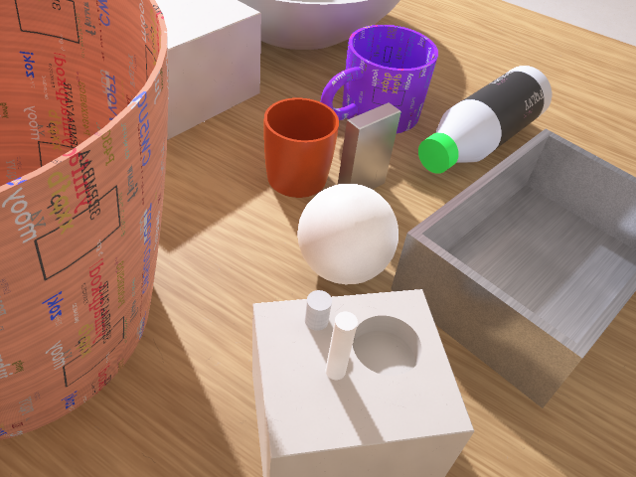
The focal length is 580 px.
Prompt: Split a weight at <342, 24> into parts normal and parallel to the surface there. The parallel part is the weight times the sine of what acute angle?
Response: 61°

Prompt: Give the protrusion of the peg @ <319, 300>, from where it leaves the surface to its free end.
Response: 1.7 centimetres

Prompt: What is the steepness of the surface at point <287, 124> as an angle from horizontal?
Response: 88°

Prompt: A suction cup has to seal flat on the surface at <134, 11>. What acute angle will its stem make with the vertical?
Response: 86°

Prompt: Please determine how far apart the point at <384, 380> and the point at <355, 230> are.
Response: 10.7 centimetres

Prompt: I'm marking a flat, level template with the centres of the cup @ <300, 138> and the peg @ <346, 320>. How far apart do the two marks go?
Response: 21.6 centimetres

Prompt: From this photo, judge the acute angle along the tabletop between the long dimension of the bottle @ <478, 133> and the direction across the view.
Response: 46°

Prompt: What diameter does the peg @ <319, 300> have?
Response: 1.2 centimetres

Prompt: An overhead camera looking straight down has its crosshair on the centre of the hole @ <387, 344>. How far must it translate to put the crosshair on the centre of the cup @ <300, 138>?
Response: 20.5 centimetres

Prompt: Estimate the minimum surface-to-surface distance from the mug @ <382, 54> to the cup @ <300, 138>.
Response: 2.7 centimetres

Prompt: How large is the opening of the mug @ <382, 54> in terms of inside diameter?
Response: 7.2 centimetres

